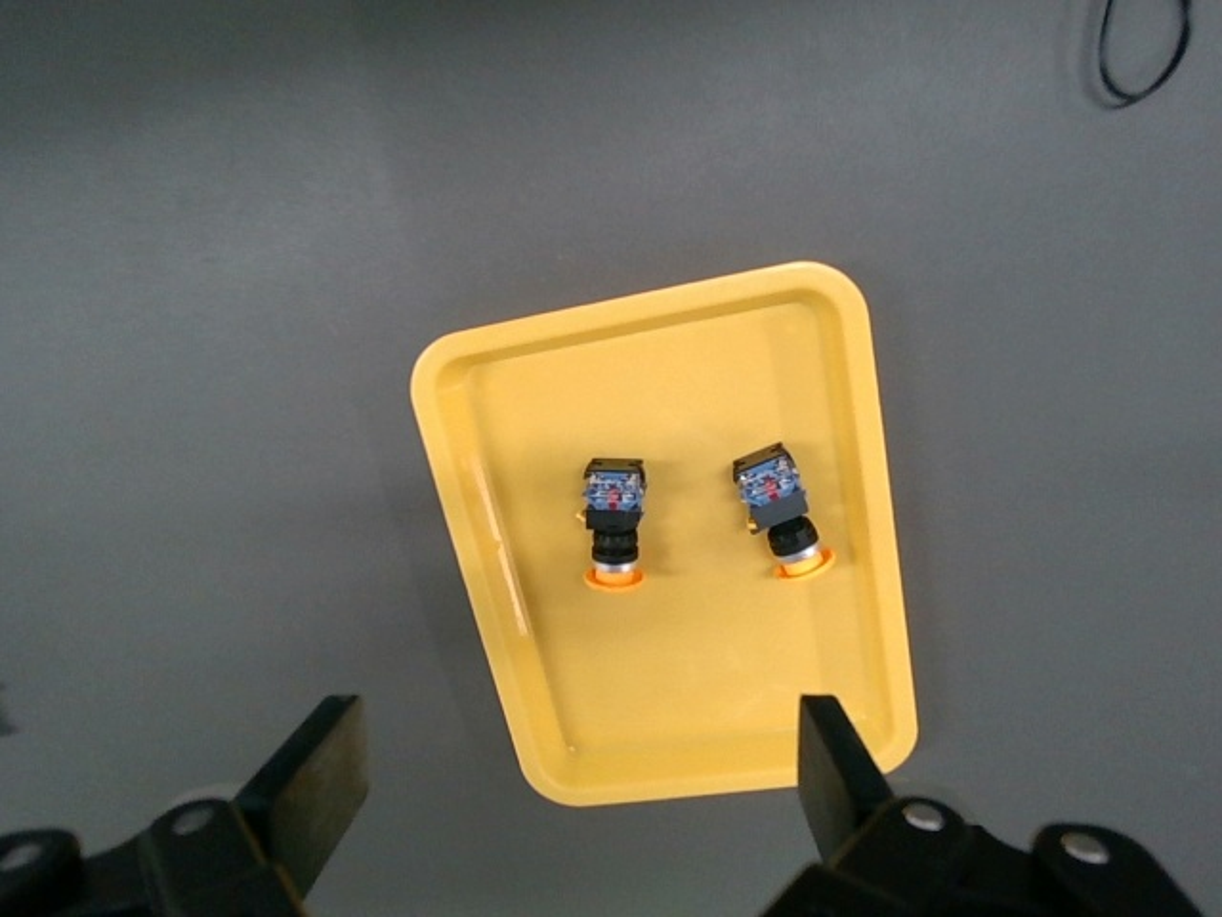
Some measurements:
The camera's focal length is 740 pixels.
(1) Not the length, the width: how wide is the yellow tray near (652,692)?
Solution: 10.4in
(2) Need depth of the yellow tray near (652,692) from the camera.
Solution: 20.2in
